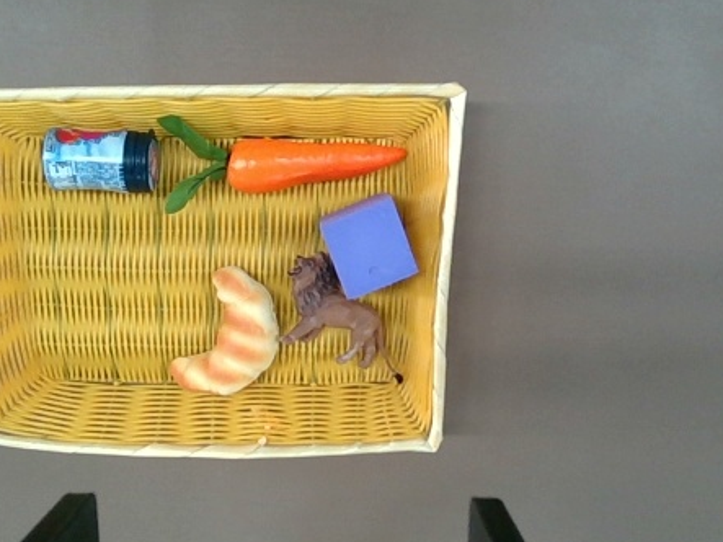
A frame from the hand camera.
Given 0.67 meters, is the spot at column 229, row 75 nearer the camera than that?
Yes.
Let me know the depth of the yellow wicker basket near column 446, row 263.
0.48 meters.
In the actual world, the carrot toy near column 297, row 160 is how far from the yellow wicker basket near column 446, row 263?
0.14 meters.
What's the distance to the carrot toy near column 297, row 160 from the camera position?
0.49 meters.
